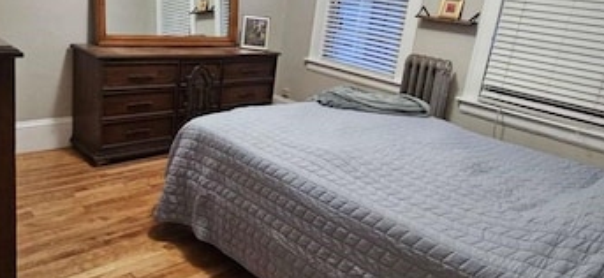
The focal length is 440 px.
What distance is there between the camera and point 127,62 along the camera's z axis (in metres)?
2.65

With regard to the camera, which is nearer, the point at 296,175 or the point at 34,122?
the point at 296,175

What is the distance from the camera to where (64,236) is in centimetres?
200

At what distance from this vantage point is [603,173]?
6.86 ft

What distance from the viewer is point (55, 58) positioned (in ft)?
8.97

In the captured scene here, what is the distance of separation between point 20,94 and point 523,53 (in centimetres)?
310

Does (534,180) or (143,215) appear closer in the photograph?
(534,180)

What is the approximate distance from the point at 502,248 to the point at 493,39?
191cm

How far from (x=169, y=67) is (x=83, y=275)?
1511mm

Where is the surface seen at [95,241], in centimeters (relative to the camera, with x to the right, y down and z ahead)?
(-95, 47, 200)

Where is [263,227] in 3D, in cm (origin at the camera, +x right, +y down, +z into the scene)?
(-15, 33, 171)

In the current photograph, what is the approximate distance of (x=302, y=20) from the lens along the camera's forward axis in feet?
12.7

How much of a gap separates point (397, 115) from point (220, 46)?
1.57 m

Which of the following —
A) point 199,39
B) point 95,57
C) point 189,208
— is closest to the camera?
point 189,208

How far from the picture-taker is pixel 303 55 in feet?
12.9

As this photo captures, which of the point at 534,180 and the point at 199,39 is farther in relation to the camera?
the point at 199,39

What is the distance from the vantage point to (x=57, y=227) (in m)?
2.05

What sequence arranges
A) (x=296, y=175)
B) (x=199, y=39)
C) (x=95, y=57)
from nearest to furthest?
(x=296, y=175)
(x=95, y=57)
(x=199, y=39)

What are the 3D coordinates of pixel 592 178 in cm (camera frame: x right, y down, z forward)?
(125, 16, 201)

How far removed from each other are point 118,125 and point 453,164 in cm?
201

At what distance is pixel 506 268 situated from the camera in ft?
3.95

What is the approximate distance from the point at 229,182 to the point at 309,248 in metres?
0.46

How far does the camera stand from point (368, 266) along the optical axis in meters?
1.42
